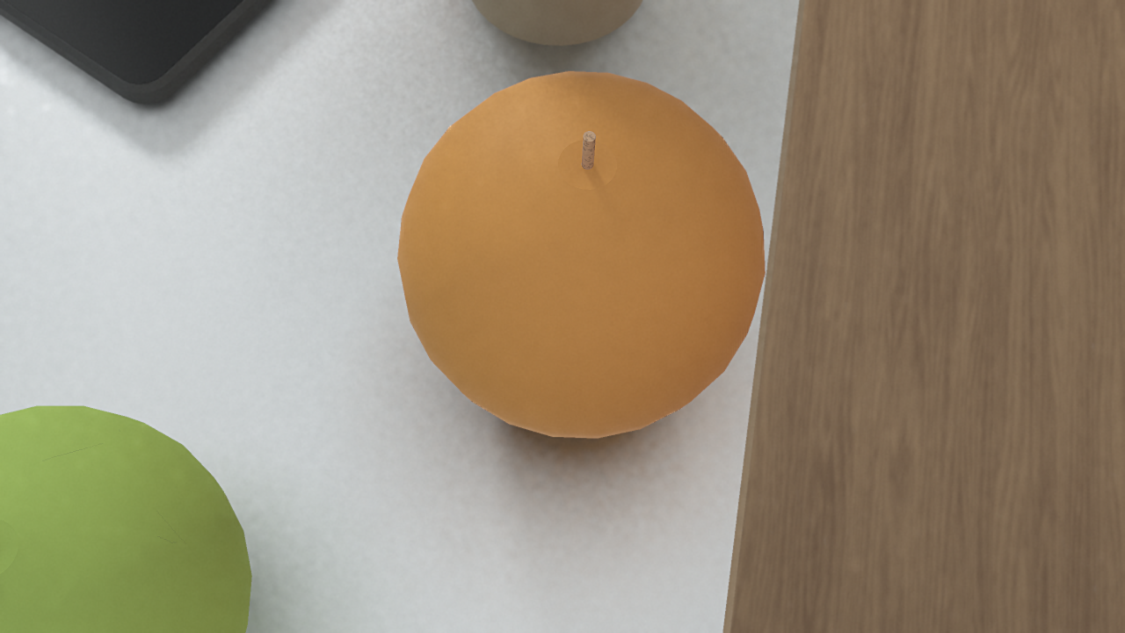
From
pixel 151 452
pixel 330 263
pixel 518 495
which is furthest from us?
pixel 330 263

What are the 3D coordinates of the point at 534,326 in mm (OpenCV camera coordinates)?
(-6, 2, 258)

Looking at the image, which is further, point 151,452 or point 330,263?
point 330,263

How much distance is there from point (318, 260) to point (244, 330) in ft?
0.088

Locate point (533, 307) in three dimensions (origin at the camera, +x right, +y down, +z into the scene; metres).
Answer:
(-0.006, -0.002, 0.257)

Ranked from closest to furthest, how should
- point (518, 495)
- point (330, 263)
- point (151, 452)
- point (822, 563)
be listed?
point (151, 452) → point (518, 495) → point (330, 263) → point (822, 563)

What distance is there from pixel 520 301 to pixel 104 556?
9.2 cm

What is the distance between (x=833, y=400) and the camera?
116.7 cm

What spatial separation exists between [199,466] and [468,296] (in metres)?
0.067

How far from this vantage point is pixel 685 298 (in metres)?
0.260

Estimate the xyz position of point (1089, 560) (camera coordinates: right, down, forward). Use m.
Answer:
(0.459, 0.213, 1.106)

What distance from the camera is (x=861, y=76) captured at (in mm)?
1328

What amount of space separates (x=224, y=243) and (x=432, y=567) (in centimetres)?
10.6

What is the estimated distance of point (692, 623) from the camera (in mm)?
297

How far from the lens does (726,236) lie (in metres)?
0.266

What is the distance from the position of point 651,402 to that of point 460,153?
6.7 cm

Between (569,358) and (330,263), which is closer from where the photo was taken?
(569,358)

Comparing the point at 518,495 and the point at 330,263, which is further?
the point at 330,263

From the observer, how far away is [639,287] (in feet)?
0.839

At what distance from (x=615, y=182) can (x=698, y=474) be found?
0.089 m

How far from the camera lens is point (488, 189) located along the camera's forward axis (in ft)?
0.858

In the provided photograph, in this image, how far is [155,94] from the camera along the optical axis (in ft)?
1.159

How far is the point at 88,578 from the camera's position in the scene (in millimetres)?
229
